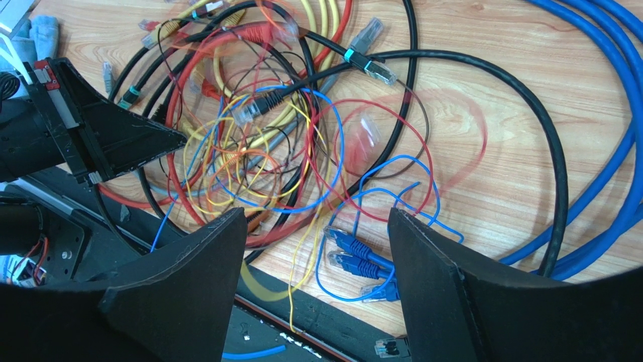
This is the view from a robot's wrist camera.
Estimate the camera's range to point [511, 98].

about 231 mm

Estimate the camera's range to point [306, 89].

about 279 mm

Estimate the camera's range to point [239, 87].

about 328 mm

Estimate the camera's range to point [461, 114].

about 243 mm

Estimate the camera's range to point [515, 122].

about 228 mm

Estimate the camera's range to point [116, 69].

about 417 mm

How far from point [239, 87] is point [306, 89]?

about 86 mm

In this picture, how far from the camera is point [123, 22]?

about 425 mm

